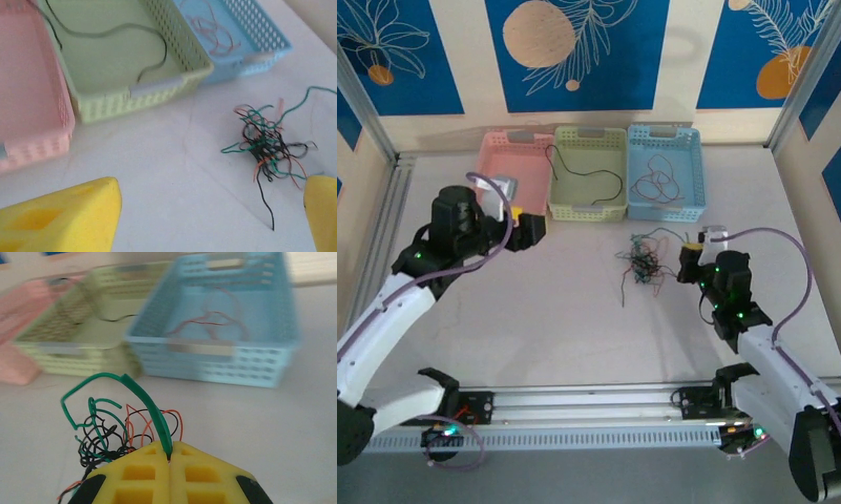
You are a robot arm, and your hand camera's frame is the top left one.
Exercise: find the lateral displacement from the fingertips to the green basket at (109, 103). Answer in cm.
13.3 centimeters left.
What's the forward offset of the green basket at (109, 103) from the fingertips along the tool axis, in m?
0.232 meters forward.
